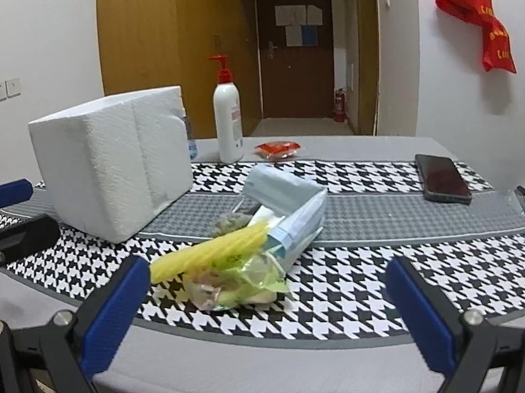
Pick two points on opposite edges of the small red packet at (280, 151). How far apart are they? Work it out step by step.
Actual size ≈ 8.0 cm
Endpoints: (256, 151), (297, 151)
Apparent size = 297 - 256 = 41 px
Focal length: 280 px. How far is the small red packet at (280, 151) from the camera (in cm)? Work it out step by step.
Distance from the camera = focal length · actual size / apparent size = 280 · 8.0 / 41 = 54.6 cm
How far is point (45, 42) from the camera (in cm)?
99.8
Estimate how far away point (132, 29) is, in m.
1.38
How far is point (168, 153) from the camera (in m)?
0.37
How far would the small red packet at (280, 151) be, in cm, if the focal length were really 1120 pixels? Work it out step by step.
Distance from the camera = focal length · actual size / apparent size = 1120 · 8.0 / 41 = 218.5 cm
